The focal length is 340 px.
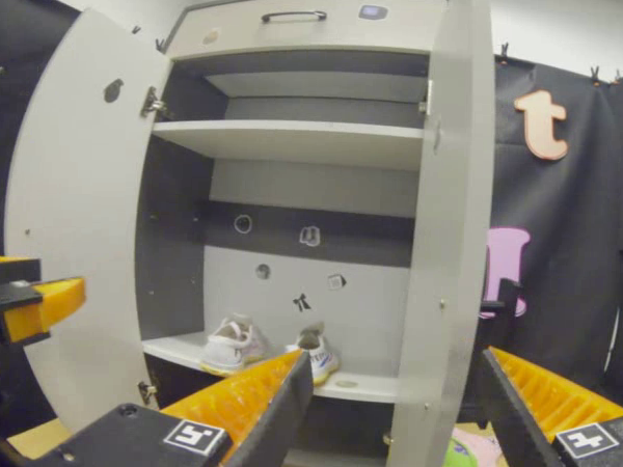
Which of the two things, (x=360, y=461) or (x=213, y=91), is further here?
(x=213, y=91)

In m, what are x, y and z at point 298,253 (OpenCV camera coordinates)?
(-0.030, 0.052, 0.752)

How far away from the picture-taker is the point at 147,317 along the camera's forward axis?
583 mm

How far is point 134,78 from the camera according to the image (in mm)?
438

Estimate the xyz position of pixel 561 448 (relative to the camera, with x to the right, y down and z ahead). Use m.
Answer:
(0.060, 0.068, 0.052)

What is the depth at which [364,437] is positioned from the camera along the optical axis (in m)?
0.57

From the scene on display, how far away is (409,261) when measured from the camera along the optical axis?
698 mm

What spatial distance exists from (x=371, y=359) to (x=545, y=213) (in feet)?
2.43

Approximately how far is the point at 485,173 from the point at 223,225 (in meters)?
0.70

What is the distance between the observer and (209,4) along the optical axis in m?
0.50

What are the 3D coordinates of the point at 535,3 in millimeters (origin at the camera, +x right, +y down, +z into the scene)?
(939, -1249, 922)

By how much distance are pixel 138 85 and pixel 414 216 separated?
628mm

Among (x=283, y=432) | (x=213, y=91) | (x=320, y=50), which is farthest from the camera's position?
(x=213, y=91)

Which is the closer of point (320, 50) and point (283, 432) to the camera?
point (283, 432)

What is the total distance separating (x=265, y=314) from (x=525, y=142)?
0.99 metres

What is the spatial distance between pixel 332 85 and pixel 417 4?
265mm

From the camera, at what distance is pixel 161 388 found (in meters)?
0.58

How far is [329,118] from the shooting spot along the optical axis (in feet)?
2.36

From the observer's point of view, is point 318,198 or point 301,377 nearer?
point 301,377

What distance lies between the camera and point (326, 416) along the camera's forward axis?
0.66 metres

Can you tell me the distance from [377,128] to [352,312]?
463 millimetres

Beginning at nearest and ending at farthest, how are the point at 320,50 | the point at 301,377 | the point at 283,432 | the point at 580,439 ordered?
the point at 580,439
the point at 283,432
the point at 301,377
the point at 320,50

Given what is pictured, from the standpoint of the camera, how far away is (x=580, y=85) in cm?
83.5
